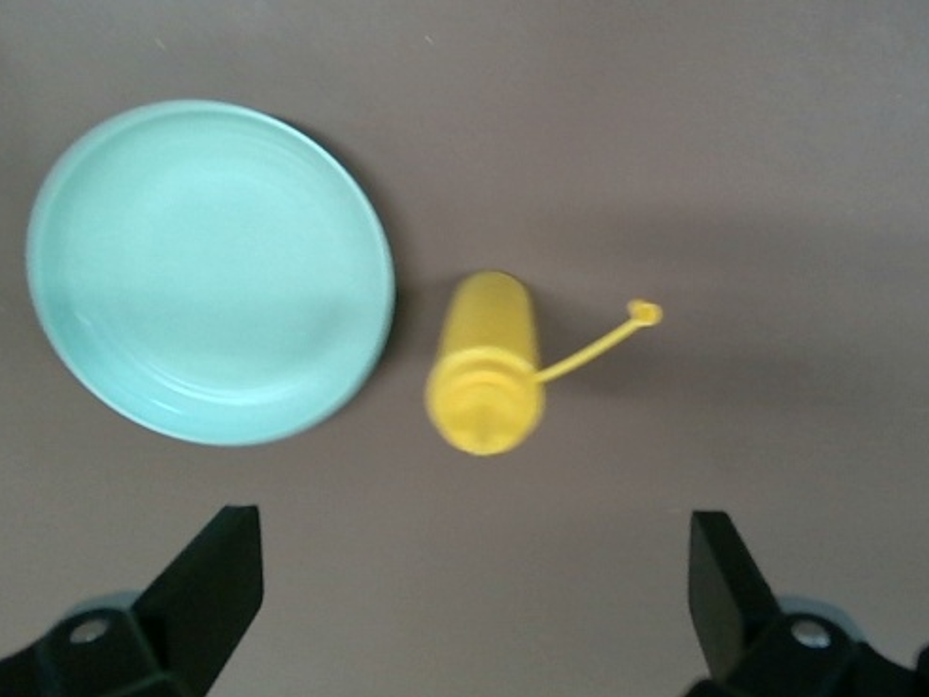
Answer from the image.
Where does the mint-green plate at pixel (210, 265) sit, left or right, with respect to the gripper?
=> I'm going with left.
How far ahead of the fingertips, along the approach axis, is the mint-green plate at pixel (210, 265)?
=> Approximately 26.9 centimetres.
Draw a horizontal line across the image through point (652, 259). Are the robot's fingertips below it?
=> Yes.
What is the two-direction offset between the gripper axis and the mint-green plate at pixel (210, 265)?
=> Go 17.5 centimetres left and 2.6 centimetres up.
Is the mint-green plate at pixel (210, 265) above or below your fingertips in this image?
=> In the image, the mint-green plate at pixel (210, 265) is above the fingertips.
